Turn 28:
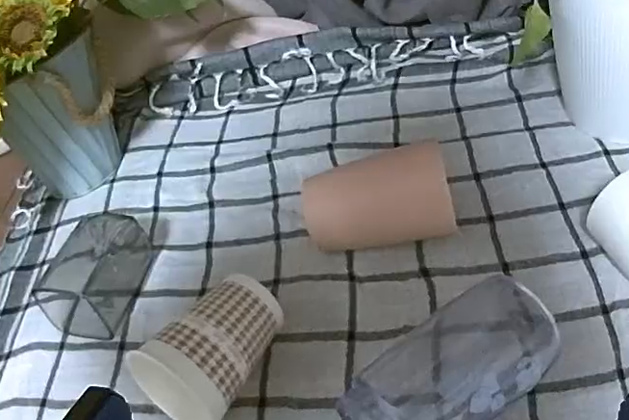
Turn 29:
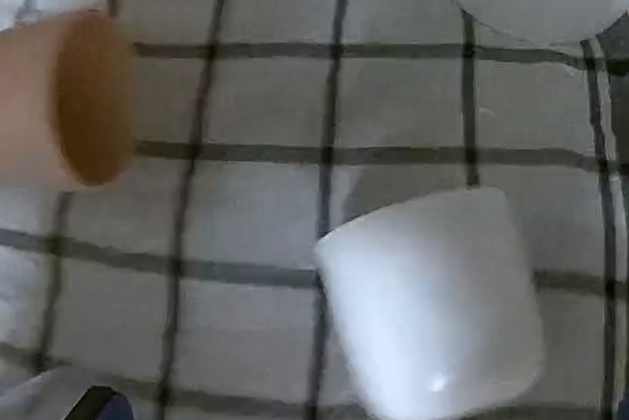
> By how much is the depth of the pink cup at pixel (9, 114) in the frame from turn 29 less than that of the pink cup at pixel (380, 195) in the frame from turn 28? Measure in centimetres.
23.6 centimetres
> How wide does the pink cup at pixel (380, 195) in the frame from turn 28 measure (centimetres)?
6.7 centimetres
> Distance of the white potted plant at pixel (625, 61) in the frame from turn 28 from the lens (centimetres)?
44.4 centimetres
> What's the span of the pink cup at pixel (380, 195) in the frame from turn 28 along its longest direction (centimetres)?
10.8 centimetres
